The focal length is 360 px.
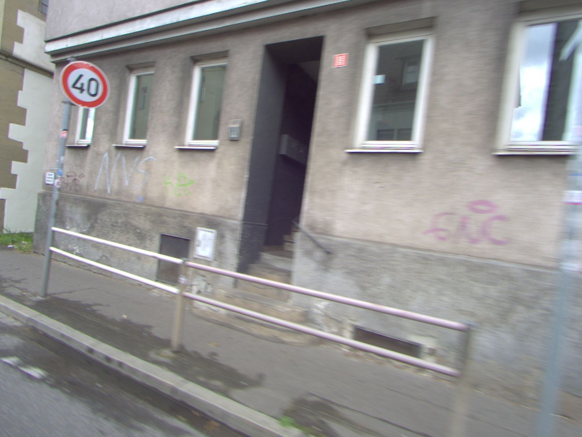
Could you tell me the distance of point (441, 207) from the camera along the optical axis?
3.85 metres

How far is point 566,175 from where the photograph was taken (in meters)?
3.34

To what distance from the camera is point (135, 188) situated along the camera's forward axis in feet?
20.5

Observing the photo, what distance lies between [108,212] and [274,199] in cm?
309

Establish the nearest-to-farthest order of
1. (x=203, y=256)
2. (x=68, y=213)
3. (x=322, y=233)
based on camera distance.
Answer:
(x=322, y=233), (x=203, y=256), (x=68, y=213)

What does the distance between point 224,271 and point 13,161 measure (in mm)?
8243

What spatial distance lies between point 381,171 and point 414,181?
15.1 inches

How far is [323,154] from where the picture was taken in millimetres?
4541

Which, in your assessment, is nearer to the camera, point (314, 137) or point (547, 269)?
point (547, 269)

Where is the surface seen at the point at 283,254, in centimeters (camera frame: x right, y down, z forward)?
(-14, 60, 628)

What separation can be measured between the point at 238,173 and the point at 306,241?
1.47 metres

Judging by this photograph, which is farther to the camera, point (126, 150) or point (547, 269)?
point (126, 150)

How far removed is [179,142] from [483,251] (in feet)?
15.3

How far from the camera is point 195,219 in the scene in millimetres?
5442

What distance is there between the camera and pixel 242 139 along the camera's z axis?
5206 millimetres

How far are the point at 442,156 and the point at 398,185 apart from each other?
52cm

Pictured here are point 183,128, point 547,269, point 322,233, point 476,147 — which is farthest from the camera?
point 183,128

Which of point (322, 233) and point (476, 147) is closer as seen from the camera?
point (476, 147)

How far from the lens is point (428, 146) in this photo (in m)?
3.94

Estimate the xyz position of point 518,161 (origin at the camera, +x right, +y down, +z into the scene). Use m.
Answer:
(2.19, -0.52, 3.53)

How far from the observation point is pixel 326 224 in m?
4.45

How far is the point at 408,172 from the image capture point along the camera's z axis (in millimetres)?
4015

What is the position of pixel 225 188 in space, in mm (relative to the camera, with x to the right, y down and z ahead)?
(-974, -421, 5306)
